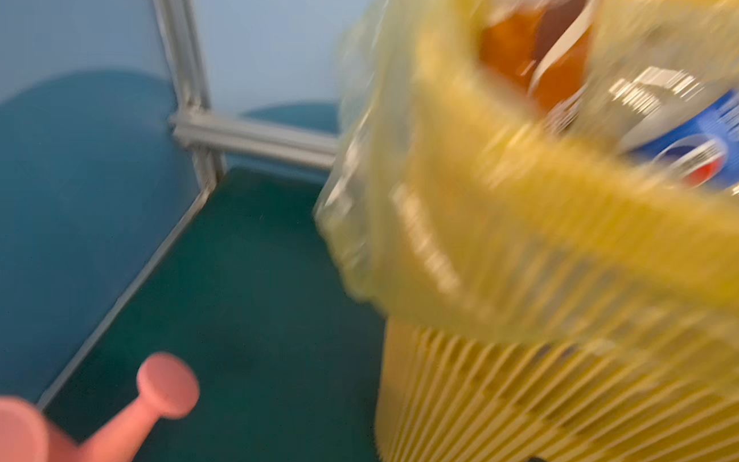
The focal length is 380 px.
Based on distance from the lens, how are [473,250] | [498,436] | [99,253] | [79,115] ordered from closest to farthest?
[473,250], [498,436], [79,115], [99,253]

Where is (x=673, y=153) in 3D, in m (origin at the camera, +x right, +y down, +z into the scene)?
(0.152, -0.035, 0.225)

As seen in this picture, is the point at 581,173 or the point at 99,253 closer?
the point at 581,173

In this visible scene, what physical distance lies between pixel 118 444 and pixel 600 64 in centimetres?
36.8

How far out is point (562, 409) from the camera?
0.145 m

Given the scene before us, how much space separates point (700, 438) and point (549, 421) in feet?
0.136

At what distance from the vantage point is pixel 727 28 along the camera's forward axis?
24.4 centimetres

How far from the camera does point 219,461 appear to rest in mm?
299

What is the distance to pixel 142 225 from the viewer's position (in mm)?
462

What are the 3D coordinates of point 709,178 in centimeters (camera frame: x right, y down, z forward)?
(16.1, -2.3, 21.5)

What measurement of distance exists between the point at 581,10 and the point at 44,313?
1.562ft

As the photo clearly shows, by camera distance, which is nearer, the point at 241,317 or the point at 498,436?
the point at 498,436

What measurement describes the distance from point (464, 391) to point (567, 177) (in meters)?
0.104

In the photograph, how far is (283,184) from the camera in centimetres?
57.3

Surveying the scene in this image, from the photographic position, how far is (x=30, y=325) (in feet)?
1.059

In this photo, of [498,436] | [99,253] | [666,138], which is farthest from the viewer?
[99,253]

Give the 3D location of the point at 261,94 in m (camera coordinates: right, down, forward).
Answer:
(-0.141, -0.158, 0.484)

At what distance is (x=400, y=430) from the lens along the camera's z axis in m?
0.240

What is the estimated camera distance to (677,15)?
246 mm

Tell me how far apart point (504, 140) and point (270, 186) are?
0.501 meters

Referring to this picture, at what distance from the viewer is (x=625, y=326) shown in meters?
0.105

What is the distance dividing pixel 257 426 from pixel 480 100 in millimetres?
322

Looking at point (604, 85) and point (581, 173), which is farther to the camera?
point (604, 85)
